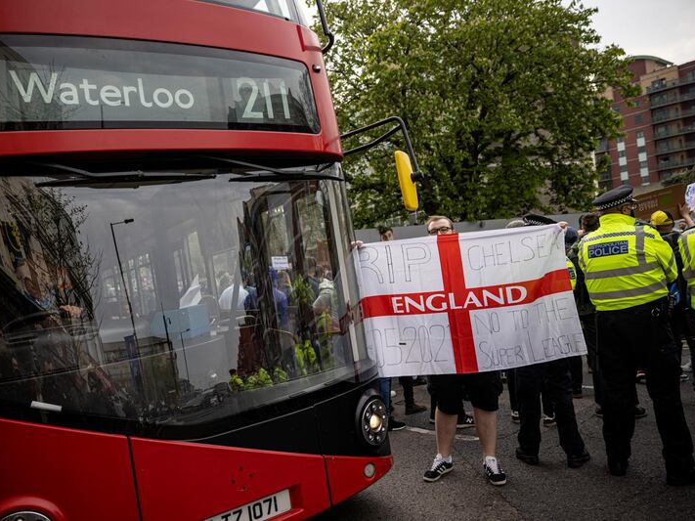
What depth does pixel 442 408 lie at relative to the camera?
15.2 ft

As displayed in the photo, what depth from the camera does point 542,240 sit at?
4.75 meters

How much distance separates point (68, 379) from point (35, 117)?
133cm

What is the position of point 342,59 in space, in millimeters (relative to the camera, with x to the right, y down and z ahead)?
(-164, -6666, 19047)

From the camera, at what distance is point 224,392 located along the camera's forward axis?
3128 mm

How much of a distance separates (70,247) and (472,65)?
1721cm

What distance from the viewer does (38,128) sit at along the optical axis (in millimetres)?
2877

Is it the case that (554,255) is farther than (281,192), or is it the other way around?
(554,255)

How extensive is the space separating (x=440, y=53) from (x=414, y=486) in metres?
15.9

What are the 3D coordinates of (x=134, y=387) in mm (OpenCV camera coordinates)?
(-1085, 647, 2910)

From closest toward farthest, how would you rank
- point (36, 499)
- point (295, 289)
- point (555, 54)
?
point (36, 499), point (295, 289), point (555, 54)

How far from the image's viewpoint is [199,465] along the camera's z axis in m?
2.97

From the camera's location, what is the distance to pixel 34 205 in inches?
112

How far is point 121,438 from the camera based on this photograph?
9.24 ft

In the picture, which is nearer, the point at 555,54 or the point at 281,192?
the point at 281,192

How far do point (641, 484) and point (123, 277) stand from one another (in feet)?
12.6

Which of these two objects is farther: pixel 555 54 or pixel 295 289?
pixel 555 54

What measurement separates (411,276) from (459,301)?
0.44 m

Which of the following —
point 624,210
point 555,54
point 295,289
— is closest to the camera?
point 295,289

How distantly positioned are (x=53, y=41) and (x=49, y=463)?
2.12 metres

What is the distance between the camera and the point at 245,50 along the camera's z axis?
139 inches

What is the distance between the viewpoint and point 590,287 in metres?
4.43

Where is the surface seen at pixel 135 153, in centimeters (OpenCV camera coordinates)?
(-114, -57, 308)
